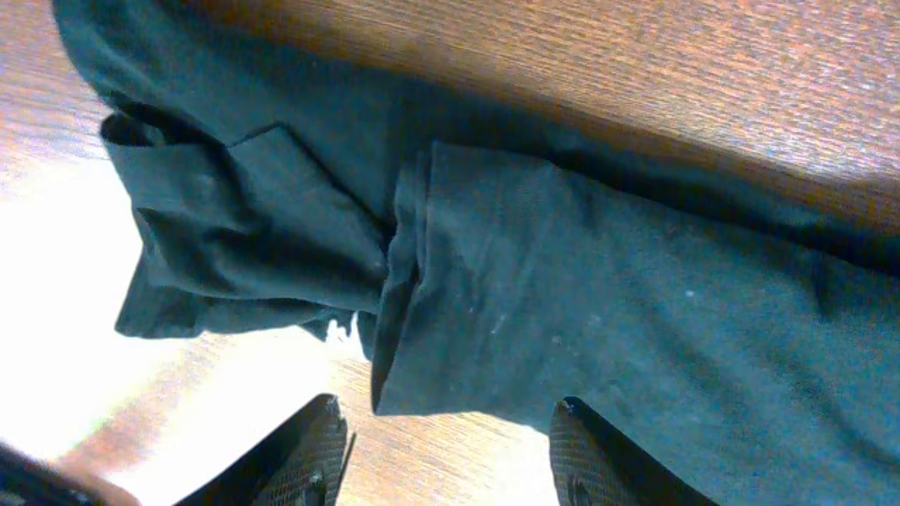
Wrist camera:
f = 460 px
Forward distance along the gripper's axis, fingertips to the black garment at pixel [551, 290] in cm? 6.9
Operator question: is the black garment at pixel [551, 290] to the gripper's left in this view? No
